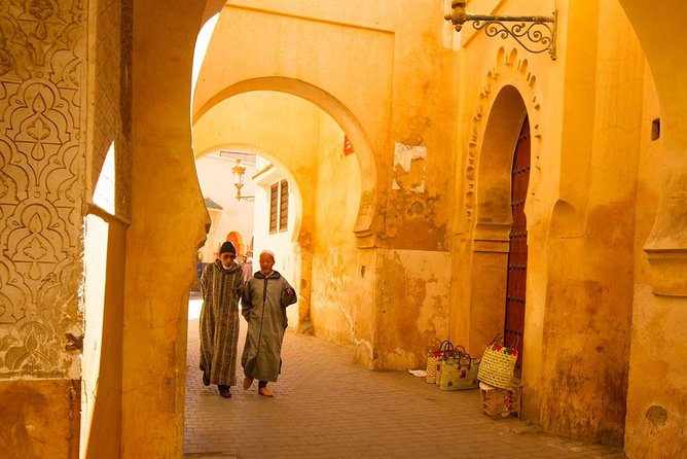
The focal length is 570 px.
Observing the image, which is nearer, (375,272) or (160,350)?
(160,350)

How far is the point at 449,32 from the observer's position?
8047mm

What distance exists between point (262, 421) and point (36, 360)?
3.54 metres

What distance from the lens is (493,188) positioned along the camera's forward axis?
7.21 metres

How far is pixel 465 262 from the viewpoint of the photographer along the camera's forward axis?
745 centimetres

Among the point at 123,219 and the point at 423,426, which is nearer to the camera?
the point at 123,219

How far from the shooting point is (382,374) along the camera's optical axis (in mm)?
7676

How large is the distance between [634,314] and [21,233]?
4.20 m

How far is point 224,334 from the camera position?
6.26 metres

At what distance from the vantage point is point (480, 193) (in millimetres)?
7223

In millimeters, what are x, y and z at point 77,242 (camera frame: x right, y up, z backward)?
(-985, -48, -2096)

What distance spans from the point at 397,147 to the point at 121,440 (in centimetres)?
569

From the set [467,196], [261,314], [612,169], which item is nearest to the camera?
[612,169]

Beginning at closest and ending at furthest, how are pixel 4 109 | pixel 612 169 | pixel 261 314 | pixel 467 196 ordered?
pixel 4 109 < pixel 612 169 < pixel 261 314 < pixel 467 196

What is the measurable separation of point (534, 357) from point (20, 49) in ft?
15.7

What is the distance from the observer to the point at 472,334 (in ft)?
23.7

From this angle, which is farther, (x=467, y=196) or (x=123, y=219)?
(x=467, y=196)

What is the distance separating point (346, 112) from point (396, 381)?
3.66 metres

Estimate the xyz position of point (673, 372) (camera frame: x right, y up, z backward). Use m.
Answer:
(2.24, -0.97, -3.84)

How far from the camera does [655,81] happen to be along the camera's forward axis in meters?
3.86

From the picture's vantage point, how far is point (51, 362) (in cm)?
209

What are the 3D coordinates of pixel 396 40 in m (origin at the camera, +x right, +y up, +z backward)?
(0.74, 2.62, -7.86)

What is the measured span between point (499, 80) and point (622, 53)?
1.89 m
